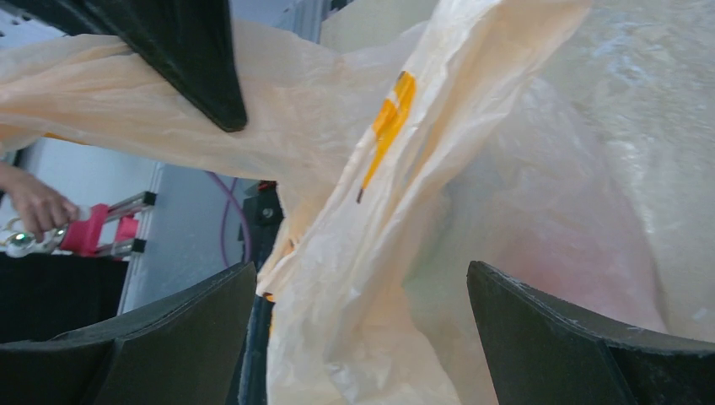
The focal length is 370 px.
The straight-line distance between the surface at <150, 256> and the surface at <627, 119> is 830 mm.
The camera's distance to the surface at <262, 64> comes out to 186 mm.
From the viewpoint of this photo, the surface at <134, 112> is 123 mm away.
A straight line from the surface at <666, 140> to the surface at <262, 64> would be 260 mm long.
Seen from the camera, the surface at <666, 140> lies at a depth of 240 mm.
